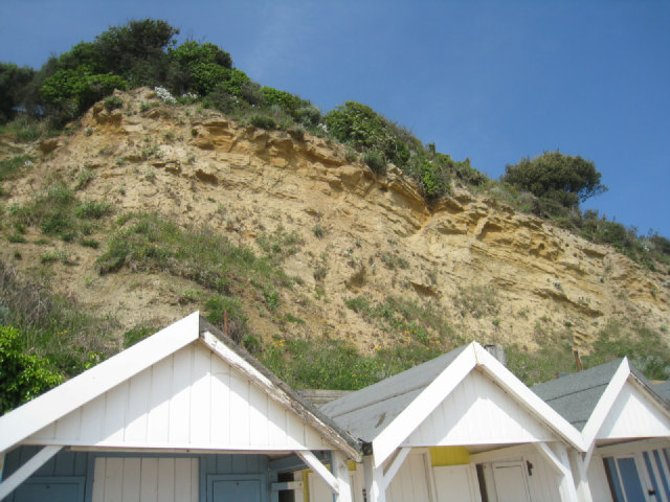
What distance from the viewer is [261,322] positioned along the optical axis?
15.2 m

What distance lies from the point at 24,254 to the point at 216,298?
5.93m

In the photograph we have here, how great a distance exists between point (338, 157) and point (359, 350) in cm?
963

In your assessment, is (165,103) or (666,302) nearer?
(165,103)

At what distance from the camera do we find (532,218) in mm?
27969

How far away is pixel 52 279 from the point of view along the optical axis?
48.5ft

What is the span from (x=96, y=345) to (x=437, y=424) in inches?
315

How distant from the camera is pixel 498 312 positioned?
2297 centimetres

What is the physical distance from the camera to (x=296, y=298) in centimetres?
1738

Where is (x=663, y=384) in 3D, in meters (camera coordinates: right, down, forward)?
(6.04, 2.45, 9.80)

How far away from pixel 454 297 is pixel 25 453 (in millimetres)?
18652

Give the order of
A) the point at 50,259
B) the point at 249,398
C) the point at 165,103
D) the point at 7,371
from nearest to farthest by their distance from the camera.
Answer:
the point at 249,398
the point at 7,371
the point at 50,259
the point at 165,103

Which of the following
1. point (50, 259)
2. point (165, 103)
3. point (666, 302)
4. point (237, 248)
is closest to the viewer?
point (50, 259)

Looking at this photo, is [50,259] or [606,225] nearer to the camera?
[50,259]

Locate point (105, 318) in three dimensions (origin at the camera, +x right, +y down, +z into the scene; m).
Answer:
(-5.62, 1.65, 13.04)

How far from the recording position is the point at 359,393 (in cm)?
864

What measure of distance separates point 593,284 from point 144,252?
22276mm

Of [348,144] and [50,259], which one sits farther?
[348,144]

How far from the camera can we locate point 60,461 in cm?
575

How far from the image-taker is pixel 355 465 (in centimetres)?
670

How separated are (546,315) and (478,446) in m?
18.4

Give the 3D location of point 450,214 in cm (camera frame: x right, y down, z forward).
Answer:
(552, -172, 2542)

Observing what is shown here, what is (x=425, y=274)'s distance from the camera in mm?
22406
